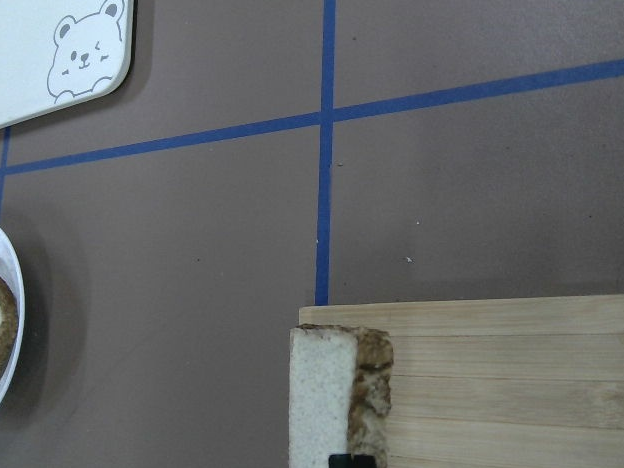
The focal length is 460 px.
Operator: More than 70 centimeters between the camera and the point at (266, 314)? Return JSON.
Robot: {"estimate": false}
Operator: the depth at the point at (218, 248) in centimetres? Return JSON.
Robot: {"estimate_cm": 37.8}
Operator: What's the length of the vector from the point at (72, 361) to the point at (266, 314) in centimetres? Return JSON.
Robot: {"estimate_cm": 21.7}
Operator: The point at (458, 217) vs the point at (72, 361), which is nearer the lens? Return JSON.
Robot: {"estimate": "point at (458, 217)"}
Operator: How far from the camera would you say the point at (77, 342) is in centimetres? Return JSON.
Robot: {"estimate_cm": 43.5}
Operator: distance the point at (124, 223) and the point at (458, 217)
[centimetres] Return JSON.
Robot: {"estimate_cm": 29.9}
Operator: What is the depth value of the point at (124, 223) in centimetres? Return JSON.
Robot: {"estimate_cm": 42.9}
